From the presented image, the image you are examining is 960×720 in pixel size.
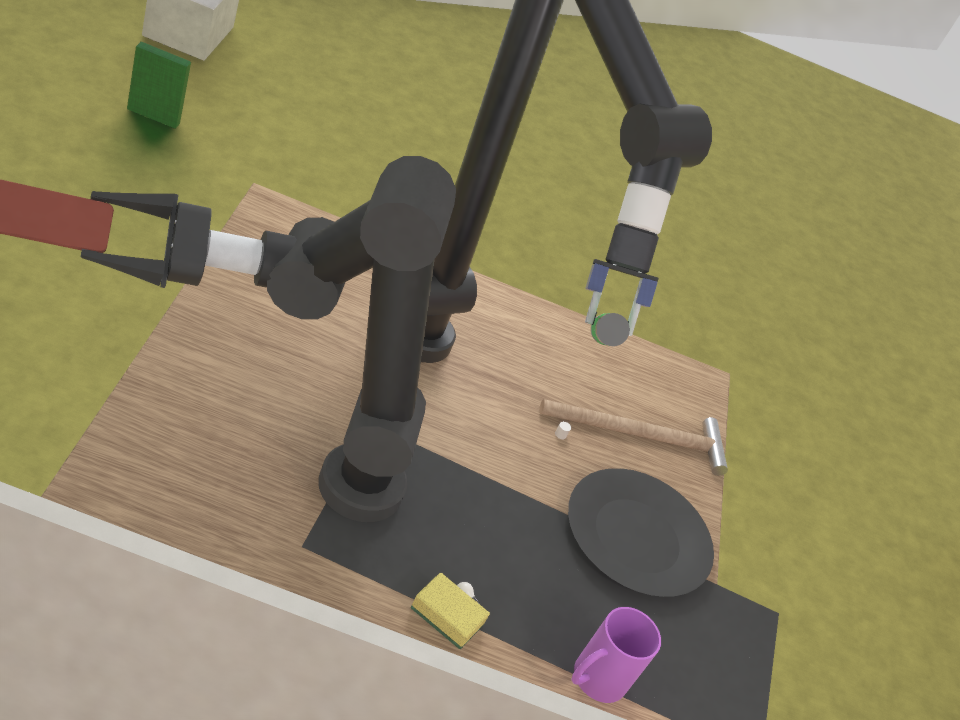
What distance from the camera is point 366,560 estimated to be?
5.341 feet

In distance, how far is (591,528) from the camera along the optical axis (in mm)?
1796

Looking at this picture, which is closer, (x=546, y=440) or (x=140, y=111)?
(x=546, y=440)

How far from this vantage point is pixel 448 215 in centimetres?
138.3

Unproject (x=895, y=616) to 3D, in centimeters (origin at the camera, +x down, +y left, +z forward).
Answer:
(70.7, -114.6, 326.1)

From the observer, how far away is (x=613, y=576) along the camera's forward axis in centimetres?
172.8

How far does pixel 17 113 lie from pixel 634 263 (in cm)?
267.1

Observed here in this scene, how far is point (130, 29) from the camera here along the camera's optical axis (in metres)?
4.089

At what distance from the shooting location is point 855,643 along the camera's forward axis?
3140 mm

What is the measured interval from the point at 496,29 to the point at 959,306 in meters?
2.178

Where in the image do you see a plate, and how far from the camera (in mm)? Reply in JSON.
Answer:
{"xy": [641, 532], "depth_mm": 1828}

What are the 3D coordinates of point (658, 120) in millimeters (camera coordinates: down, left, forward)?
(-300, -223, 1480)

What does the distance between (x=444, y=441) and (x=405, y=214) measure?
0.584 m

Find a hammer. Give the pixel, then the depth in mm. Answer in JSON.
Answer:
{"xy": [647, 430], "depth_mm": 1974}

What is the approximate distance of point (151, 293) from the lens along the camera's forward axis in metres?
3.218

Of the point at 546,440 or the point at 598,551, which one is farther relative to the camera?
the point at 546,440

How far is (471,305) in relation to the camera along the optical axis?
190.2 centimetres

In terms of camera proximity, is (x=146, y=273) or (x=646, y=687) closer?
(x=146, y=273)

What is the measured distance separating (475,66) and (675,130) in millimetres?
3325
